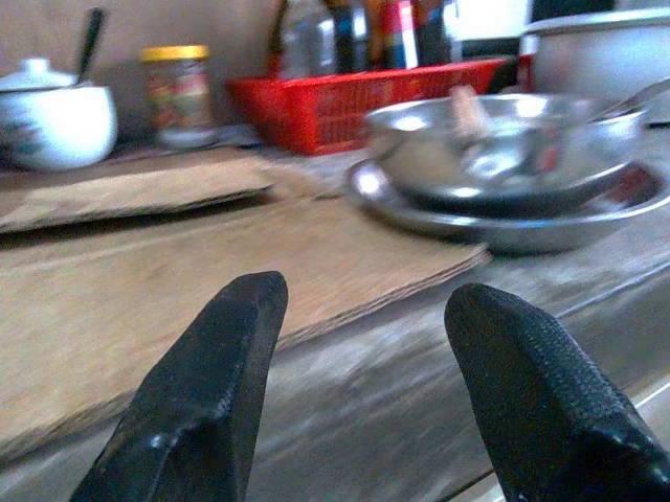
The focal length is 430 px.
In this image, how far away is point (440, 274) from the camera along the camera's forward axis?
0.583 feet

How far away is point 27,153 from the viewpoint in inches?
16.85

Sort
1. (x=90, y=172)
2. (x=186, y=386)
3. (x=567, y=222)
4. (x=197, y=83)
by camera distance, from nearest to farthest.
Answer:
(x=186, y=386) → (x=567, y=222) → (x=90, y=172) → (x=197, y=83)

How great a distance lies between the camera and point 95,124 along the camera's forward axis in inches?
17.74

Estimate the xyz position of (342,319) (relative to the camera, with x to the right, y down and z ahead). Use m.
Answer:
(0.001, 0.026, 0.159)

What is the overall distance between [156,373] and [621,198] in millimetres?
262

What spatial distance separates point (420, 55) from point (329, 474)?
0.505 meters

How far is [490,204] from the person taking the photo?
195 mm

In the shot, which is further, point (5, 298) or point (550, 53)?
point (550, 53)

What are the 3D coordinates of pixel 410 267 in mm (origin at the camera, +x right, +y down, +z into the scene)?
(31, 8, 188)

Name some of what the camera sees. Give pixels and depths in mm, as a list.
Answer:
- steel plate [503, 224]: 188 mm
- bowl [492, 152]: 181 mm

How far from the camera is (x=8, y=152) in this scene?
1.425 ft

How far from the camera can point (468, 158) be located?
18.6cm

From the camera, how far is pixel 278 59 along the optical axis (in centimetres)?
49.0

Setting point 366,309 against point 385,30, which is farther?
point 385,30

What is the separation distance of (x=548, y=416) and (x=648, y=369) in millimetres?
228

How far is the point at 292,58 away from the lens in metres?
0.455

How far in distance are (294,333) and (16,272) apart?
0.169 meters
